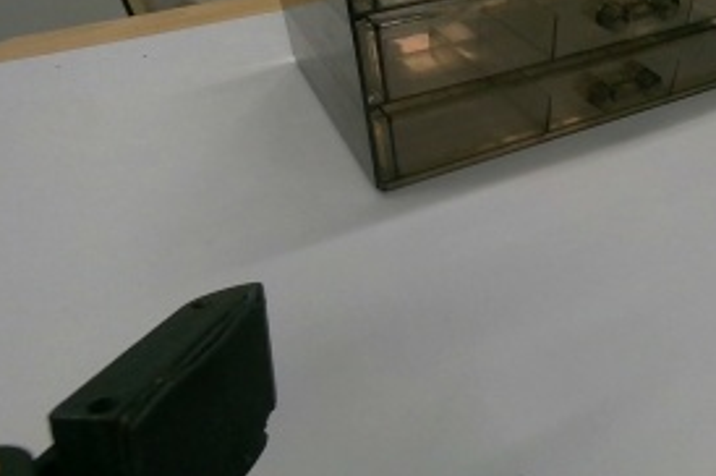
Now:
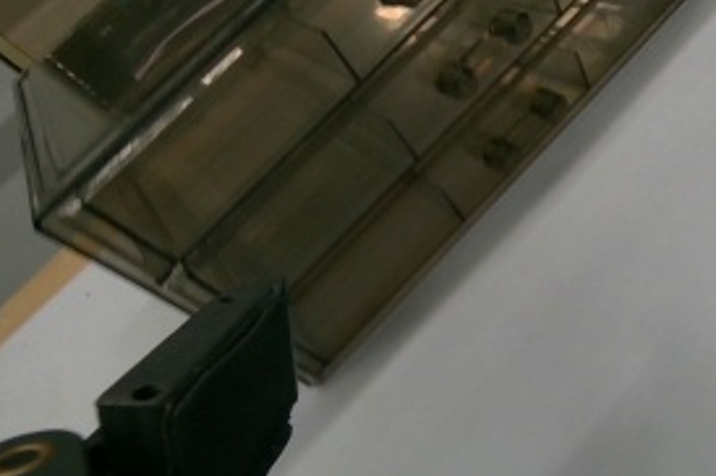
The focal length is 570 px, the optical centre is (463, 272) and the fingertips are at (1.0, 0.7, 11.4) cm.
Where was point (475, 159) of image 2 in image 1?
[578, 92]
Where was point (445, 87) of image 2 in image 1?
[602, 18]
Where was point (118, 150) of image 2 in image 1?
out of view
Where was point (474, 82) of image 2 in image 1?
[624, 27]
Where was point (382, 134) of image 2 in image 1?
[546, 21]
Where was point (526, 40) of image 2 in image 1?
[667, 23]
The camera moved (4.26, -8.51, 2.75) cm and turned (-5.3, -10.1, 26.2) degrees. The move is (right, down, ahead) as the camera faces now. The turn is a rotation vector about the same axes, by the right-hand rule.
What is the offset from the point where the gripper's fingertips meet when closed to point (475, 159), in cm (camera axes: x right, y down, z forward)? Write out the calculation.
Match in image 1: (578, 92)
Lens distortion: small
With the camera's turn undone = (578, 92) rotated by (5.3, 10.1, -26.2) degrees = (577, -34)
Shift in y = -34 − 159 = -193 px
Pixels from centre = -34 − 272 = -306 px
Depth = (focal length × move down − pixels from centre × move ahead) ÷ shift = (570 × (-8.51) − (-306) × 2.75) ÷ (-193) = (-4850.7 − (-841.5)) ÷ (-193) = -4009.2 ÷ (-193) = 20.8 cm
Right of the camera = (x − centre x) × depth ÷ focal length = (475 − 463) × 20.8 ÷ 570 = 0.4 cm
Down from the camera = (y − centre y) × depth ÷ focal length = (159 − 272) × 20.8 ÷ 570 = -4.1 cm
Offset = (right, down, depth) − fingertips = (0.4, -4.1, 20.8) − (1.0, 0.7, 11.4) = (-0.6, -4.8, 9.4) cm
Between the fingers? no
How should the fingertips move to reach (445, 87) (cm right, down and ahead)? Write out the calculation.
Match in image 1: (602, 18)
Lens distortion: small
With the camera's turn undone = (602, 18) rotated by (5.3, 10.1, -26.2) degrees = (566, -122)
Shift in y = -122 − 87 = -209 px
Pixels from centre = -122 − 272 = -394 px
Depth = (focal length × move down − pixels from centre × move ahead) ÷ shift = (570 × (-8.51) − (-394) × 2.75) ÷ (-209) = (-4850.7 − (-1083.5)) ÷ (-209) = -3767.2 ÷ (-209) = 18.0 cm
Right of the camera = (x − centre x) × depth ÷ focal length = (445 − 463) × 18.0 ÷ 570 = -0.6 cm
Down from the camera = (y − centre y) × depth ÷ focal length = (87 − 272) × 18.0 ÷ 570 = -5.8 cm
Offset = (right, down, depth) − fingertips = (-0.6, -5.8, 18.0) − (1.0, 0.7, 11.4) = (-1.6, -6.5, 6.6) cm
Between the fingers? no
